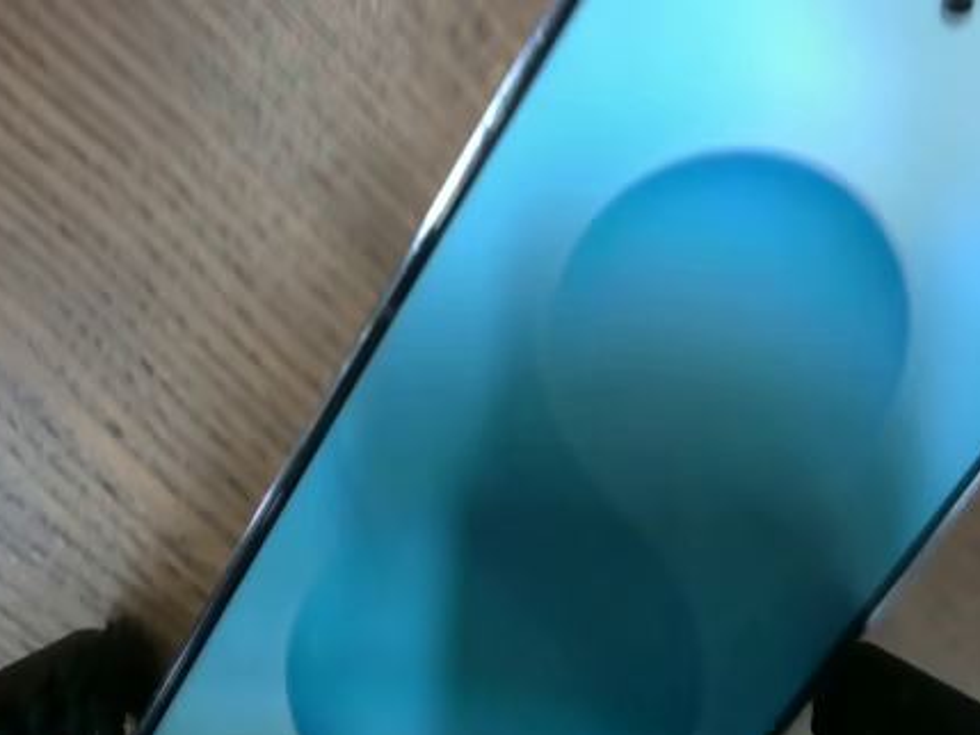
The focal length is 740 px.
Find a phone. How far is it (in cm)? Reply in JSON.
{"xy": [805, 215], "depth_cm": 8.5}
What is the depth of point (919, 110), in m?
0.083
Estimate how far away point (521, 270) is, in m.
0.087
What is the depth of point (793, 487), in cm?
9.1
